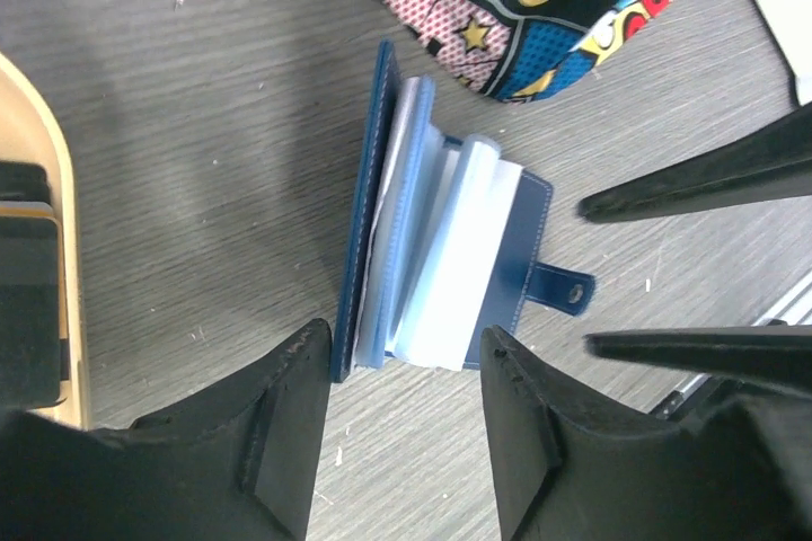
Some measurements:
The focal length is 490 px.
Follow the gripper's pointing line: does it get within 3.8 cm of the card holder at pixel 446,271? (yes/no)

Yes.

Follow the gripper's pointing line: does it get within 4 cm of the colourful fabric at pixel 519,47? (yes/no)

No.

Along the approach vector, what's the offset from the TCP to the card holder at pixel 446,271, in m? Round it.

Approx. 0.04 m.

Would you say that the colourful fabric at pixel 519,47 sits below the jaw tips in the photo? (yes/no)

No.

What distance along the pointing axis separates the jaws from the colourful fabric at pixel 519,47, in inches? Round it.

Approx. 5 in.

